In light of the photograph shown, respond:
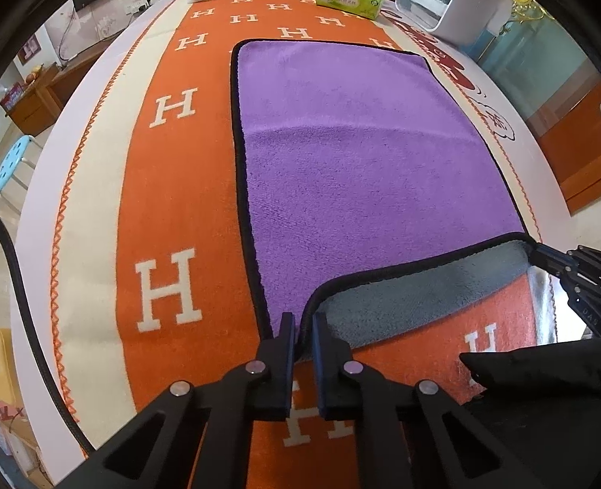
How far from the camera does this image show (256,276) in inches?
5.51

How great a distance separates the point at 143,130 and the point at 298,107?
0.467ft

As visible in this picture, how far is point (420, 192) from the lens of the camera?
0.578ft

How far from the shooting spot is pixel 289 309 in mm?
136

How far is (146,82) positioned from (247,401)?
0.32m

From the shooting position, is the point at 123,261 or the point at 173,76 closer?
the point at 123,261

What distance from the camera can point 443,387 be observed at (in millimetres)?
133

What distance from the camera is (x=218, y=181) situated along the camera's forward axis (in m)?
0.16

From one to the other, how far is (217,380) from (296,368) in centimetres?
4.8

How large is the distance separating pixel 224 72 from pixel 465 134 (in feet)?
0.92

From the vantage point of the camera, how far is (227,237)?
149 mm

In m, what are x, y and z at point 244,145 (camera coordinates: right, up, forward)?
(-0.042, 0.074, 0.168)

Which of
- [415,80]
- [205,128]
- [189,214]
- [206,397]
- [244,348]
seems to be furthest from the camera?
[415,80]

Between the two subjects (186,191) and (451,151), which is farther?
(451,151)

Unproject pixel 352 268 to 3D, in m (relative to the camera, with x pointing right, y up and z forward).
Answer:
(0.032, -0.015, 0.148)

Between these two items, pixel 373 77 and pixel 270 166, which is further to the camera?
pixel 373 77

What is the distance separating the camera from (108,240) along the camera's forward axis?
137 millimetres

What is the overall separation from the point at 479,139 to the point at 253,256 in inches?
11.84

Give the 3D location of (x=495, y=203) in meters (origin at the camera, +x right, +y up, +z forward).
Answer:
(0.203, 0.047, 0.191)

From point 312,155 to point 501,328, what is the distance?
0.22 metres

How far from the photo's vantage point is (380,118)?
0.649 feet

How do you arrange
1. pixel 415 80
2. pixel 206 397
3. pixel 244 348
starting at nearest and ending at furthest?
pixel 206 397 → pixel 244 348 → pixel 415 80

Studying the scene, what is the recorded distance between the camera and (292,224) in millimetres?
152
